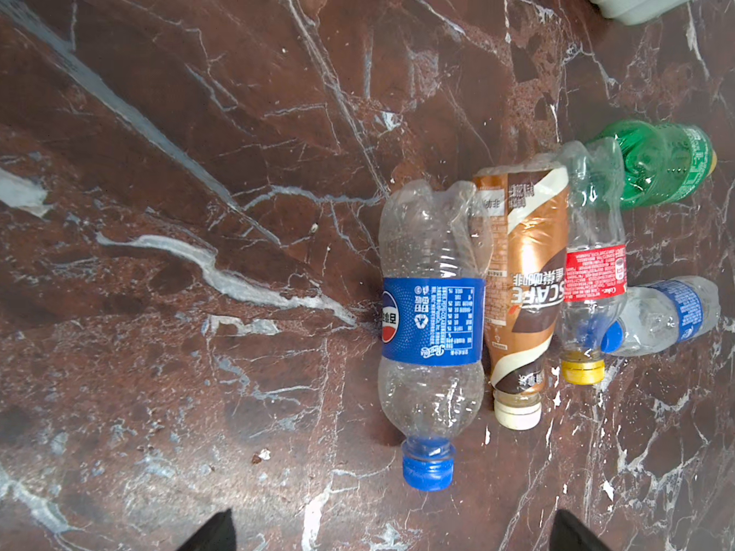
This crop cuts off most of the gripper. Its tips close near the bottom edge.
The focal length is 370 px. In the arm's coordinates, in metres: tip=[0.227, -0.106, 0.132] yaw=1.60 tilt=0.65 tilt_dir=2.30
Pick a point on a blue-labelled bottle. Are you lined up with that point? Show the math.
Blue-labelled bottle: pixel (432, 255)
Spot straight below the gripper: (272, 410)
Offset right in the picture ≈ 0.065 m
Offset up in the picture ≈ 0.076 m
Picture right, in the arm's axes = (cos(yaw), sin(yaw)) = (cos(1.60), sin(1.60)) = (-0.029, 1.000)
Picture up, in the arm's axes = (-sin(yaw), cos(yaw)) = (-1.000, -0.029)
Move = offset right · picture right + offset up · picture up = 0.065 · (-0.029, 1.000) + 0.076 · (-1.000, -0.029) = (-0.078, 0.063) m
Goal = tip + move = (0.227, -0.106) + (-0.078, 0.063) = (0.149, -0.043) m
Distance to move = √((-0.078)² + 0.063²) = 0.100 m
Lined up (within 0.02 m)? 0.100 ≥ 0.02, so no
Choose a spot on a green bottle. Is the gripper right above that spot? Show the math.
Green bottle: pixel (669, 153)
Spot straight below the gripper: (272, 410)
Offset right in the picture ≈ 0.276 m
Offset up in the picture ≈ 0.157 m
Picture right, in the arm's axes = (cos(yaw), sin(yaw)) = (cos(1.60), sin(1.60)) = (-0.029, 1.000)
Picture up, in the arm's axes = (-sin(yaw), cos(yaw)) = (-1.000, -0.029)
Move = offset right · picture right + offset up · picture up = 0.276 · (-0.029, 1.000) + 0.157 · (-1.000, -0.029) = (-0.165, 0.271) m
Goal = tip + move = (0.227, -0.106) + (-0.165, 0.271) = (0.062, 0.165) m
Distance to move = √((-0.165)² + 0.271²) = 0.317 m
Lined up (within 0.02 m)? 0.317 ≥ 0.02, so no
